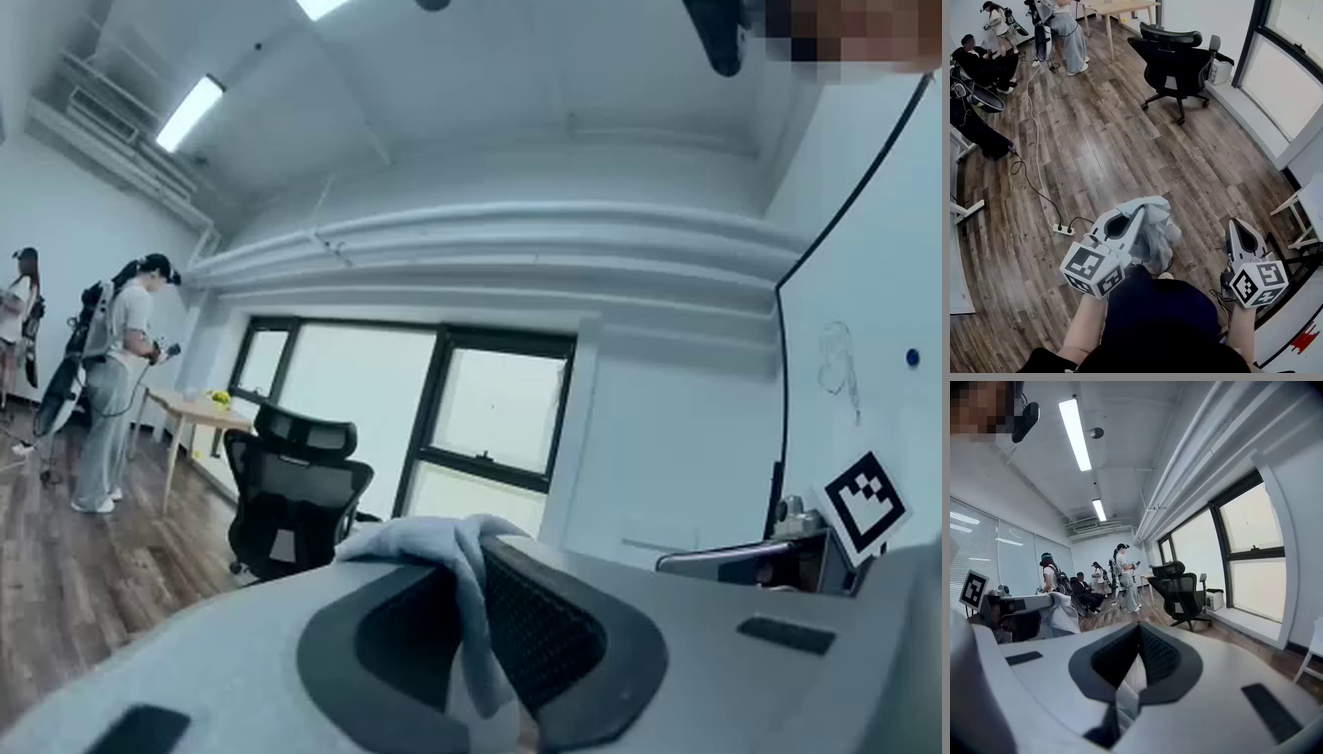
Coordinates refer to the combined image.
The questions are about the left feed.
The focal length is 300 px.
Tell me which of the chair at (293, 487) and point (394, 421) is more distant from the lens.
[A] point (394, 421)
[B] the chair at (293, 487)
=> [A]
What is the depth value of point (593, 534)?
[A] 3.1 m
[B] 1.9 m
[C] 1.2 m
[D] 4.8 m
=> [C]
How far does the camera sit from point (663, 383)?
[A] 0.7 m
[B] 0.2 m
[C] 1.3 m
[D] 0.4 m
=> [C]
Depth of point (433, 339) from the viewer?
[A] 1.1 m
[B] 2.2 m
[C] 0.6 m
=> [B]
Estimate the camera's range to point (617, 522).
[A] 0.1 m
[B] 1.2 m
[C] 0.6 m
[D] 0.3 m
=> [B]
Depth estimate for point (284, 514), please.
[A] 0.9 m
[B] 0.6 m
=> [A]
